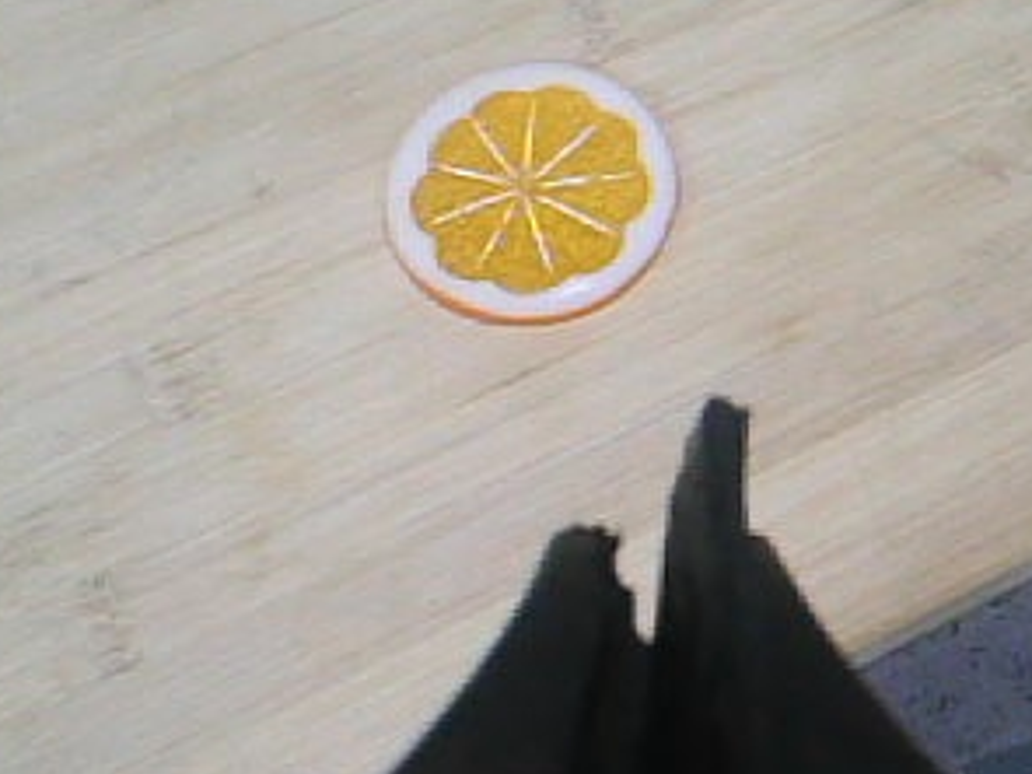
Prompt: Tell me the width of the orange in the real world. A rough figure will do.
Response: About 6 cm.

